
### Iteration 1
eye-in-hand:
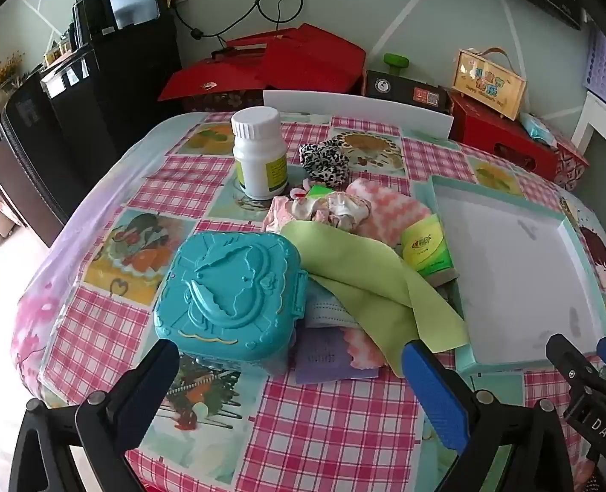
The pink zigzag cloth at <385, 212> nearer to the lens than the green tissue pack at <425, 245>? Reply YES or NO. NO
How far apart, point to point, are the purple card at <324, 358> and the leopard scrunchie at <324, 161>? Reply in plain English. About 22.5 centimeters, straight-line.
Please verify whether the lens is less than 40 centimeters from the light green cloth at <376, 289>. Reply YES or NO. YES
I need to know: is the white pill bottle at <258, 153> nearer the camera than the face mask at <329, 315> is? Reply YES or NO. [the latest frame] NO
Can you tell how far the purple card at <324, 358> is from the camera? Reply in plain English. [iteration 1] Maybe 17.4 centimeters.

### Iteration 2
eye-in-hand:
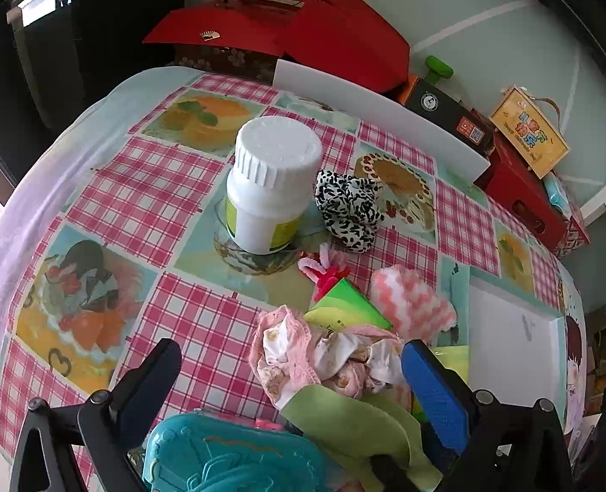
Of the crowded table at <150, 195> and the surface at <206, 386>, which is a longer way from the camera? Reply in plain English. The crowded table at <150, 195>, I'd say.

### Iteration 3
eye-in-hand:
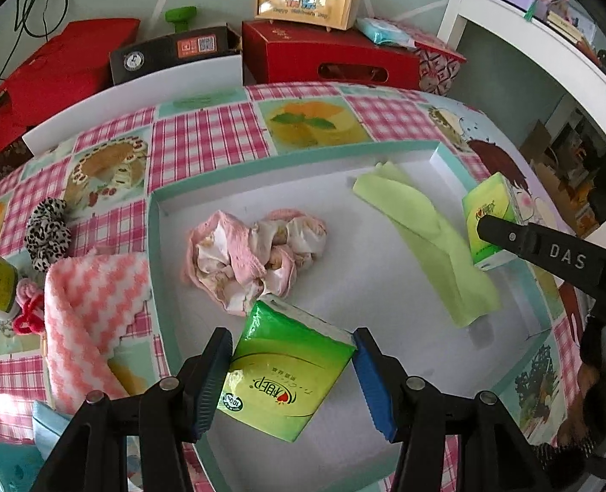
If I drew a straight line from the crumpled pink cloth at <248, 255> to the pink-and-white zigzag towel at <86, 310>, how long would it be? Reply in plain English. Best guess: 12.6 centimeters.
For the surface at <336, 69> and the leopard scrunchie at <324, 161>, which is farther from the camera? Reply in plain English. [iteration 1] The surface at <336, 69> lies farther out.
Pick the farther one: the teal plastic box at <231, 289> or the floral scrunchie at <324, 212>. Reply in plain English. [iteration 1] The floral scrunchie, it's more distant.

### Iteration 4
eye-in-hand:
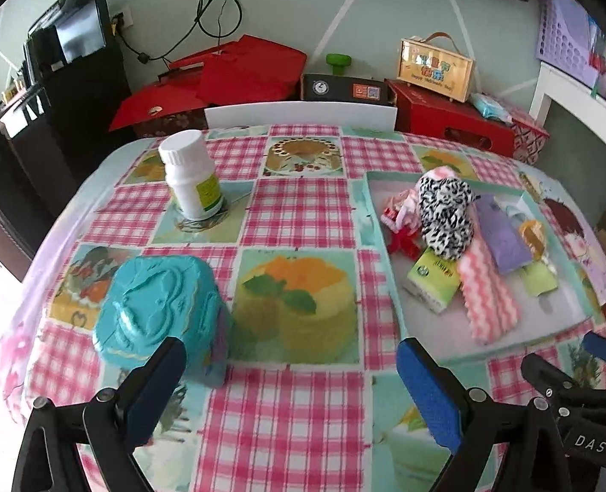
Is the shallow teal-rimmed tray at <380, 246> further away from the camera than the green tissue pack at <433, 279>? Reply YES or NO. YES
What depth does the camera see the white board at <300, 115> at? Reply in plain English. It's roughly 48.6 centimeters from the lens.
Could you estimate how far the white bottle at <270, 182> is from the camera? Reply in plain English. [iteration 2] The depth is 13.9 centimeters.
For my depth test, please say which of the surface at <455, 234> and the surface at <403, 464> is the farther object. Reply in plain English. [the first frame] My answer is the surface at <455, 234>.
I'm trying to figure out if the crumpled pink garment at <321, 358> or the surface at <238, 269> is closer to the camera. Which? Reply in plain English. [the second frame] The crumpled pink garment at <321, 358>, I think.
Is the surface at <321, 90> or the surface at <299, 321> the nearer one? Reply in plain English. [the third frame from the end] Going with the surface at <299, 321>.
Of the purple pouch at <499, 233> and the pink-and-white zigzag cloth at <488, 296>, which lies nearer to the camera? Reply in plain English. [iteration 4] I'd say the pink-and-white zigzag cloth.
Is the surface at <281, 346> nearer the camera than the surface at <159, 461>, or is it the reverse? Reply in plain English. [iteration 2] The surface at <159, 461> is in front.
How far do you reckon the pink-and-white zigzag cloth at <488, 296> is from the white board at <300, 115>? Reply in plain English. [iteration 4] Around 46.1 centimeters.
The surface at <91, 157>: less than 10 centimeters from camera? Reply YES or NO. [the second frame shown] NO
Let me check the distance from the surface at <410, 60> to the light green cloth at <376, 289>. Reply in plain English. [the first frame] Looks like 76.2 centimeters.
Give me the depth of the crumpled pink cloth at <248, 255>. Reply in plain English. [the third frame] 14.8 centimeters.
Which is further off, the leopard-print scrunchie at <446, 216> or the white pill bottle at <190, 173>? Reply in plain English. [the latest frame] Probably the white pill bottle.
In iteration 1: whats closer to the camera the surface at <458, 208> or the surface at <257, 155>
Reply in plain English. That would be the surface at <257, 155>.
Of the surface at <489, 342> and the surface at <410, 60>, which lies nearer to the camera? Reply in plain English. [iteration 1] The surface at <489, 342> is closer.
